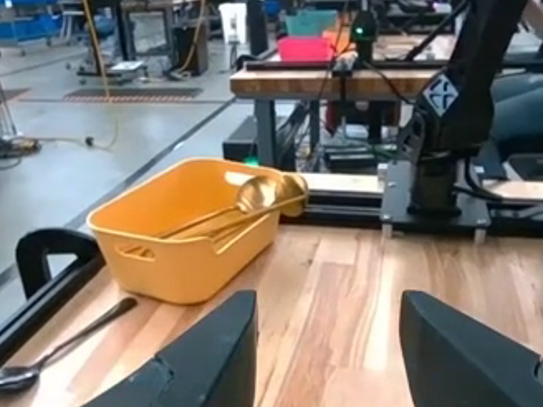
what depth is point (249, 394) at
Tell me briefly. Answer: Roughly 9 centimeters from the viewpoint.
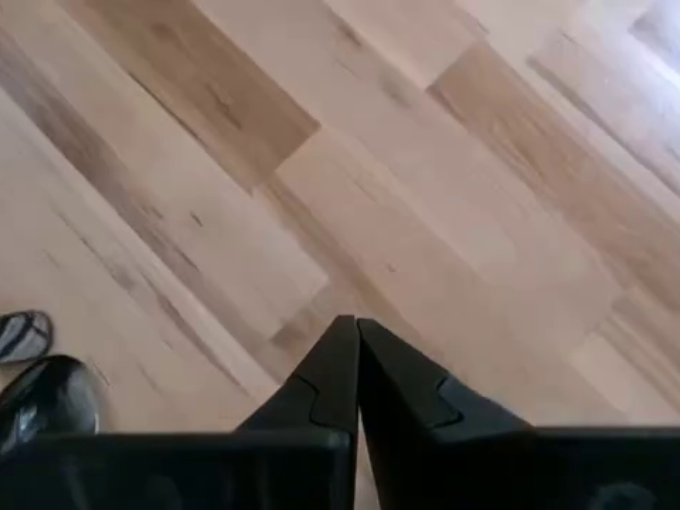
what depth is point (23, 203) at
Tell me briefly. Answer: Roughly 18 centimeters from the viewpoint.
